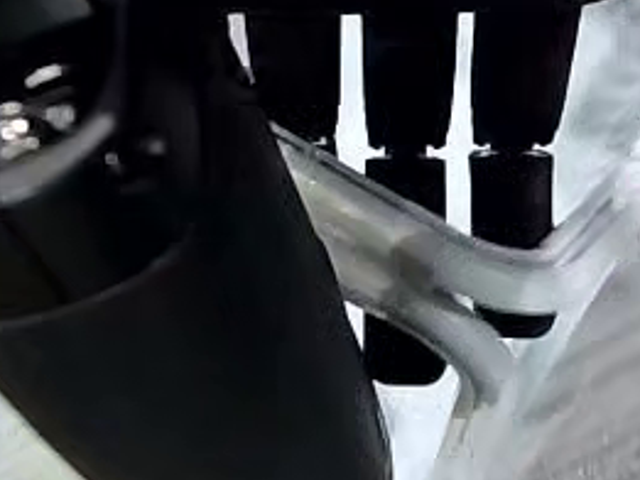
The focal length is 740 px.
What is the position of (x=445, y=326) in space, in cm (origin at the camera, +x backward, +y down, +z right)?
(-10.7, 1.3, 1.8)

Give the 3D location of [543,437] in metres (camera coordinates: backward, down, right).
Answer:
(-0.583, 0.158, 0.179)

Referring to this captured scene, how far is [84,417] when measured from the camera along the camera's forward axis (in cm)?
6.1

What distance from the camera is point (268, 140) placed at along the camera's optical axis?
0.062 metres

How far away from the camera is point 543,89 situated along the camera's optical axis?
0.367 feet

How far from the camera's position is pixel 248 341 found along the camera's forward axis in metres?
0.061

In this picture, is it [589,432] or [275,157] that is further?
[589,432]

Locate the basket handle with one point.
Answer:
(403, 258)

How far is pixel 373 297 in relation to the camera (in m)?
0.108

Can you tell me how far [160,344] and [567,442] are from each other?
1.907ft

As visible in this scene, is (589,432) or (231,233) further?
(589,432)

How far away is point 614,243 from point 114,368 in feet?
0.299

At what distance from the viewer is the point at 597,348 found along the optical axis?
585mm

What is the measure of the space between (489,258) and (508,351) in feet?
0.054

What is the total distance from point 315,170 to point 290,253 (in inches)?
1.72

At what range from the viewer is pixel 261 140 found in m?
0.061

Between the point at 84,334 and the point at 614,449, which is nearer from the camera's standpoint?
the point at 84,334

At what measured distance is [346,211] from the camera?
104 millimetres
